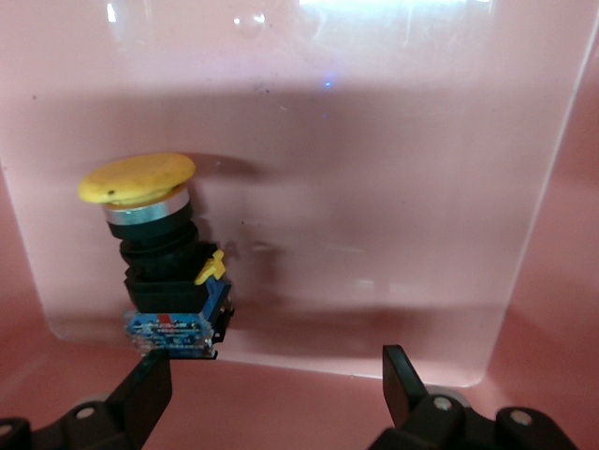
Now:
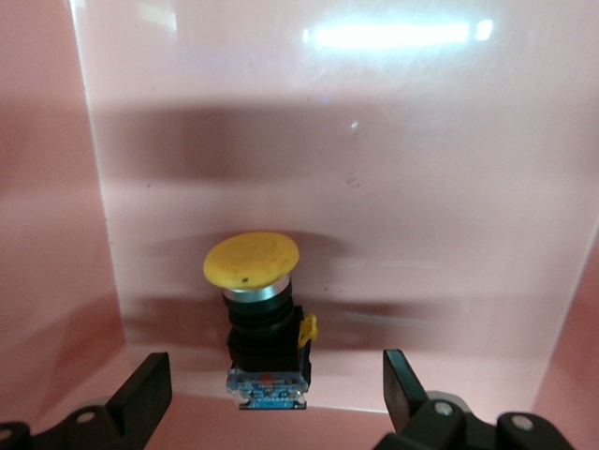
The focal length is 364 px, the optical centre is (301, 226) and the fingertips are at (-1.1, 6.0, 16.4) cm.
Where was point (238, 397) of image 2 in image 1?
[138, 343]
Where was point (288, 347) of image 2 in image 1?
[184, 282]
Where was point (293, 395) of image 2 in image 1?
[199, 342]
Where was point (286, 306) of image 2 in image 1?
[182, 235]
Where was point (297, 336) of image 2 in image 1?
[197, 271]
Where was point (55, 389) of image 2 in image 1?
out of view
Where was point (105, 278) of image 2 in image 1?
[3, 211]
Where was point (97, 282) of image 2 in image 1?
out of view
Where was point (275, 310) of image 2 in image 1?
[164, 238]
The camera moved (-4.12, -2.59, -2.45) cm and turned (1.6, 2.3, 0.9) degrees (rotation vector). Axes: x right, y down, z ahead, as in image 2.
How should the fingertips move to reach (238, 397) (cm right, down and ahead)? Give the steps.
Match in image 1: (138, 343)
Lens distortion: small
Corrected for the turn = (138, 343) rotated by (-1.6, -2.3, -0.9) degrees = (120, 359)
Parallax in x = 120 − 238 = -118 px
Pixels from centre = 120 − 301 = -181 px
Depth = (focal length × move right − pixels from centre × move ahead) / parallax = (364 × (-4.12) − (-181) × (-2.45)) / (-118) = (-1499.68 − 443.45) / (-118) = -1943.13 / (-118) = 16.5 cm
Right of the camera = (x − centre x) × depth / focal length = (238 − 301) × 16.5 / 364 = -2.9 cm
Down from the camera = (y − centre y) × depth / focal length = (397 − 226) × 16.5 / 364 = 7.8 cm
Offset = (right, down, depth) − fingertips = (-2.9, 7.8, 16.5) − (-1.1, 6.0, 16.4) = (-1.8, 1.8, 0.1) cm
If I closed now, would that point be between the fingertips? maybe
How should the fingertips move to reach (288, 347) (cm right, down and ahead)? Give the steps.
Match in image 1: (184, 282)
Lens distortion: small
Corrected for the turn = (184, 282) rotated by (-1.6, -2.3, -0.9) degrees = (168, 295)
Parallax in x = 168 − 288 = -120 px
Pixels from centre = 168 − 301 = -133 px
Depth = (focal length × move right − pixels from centre × move ahead) / parallax = (364 × (-4.12) − (-133) × (-2.45)) / (-120) = (-1499.68 − 325.85) / (-120) = -1825.53 / (-120) = 15.2 cm
Right of the camera = (x − centre x) × depth / focal length = (288 − 301) × 15.2 / 364 = -0.5 cm
Down from the camera = (y − centre y) × depth / focal length = (347 − 226) × 15.2 / 364 = 5.1 cm
Offset = (right, down, depth) − fingertips = (-0.5, 5.1, 15.2) − (-1.1, 6.0, 16.4) = (0.6, -0.9, -1.2) cm
If I closed now, would that point be between the fingertips? maybe
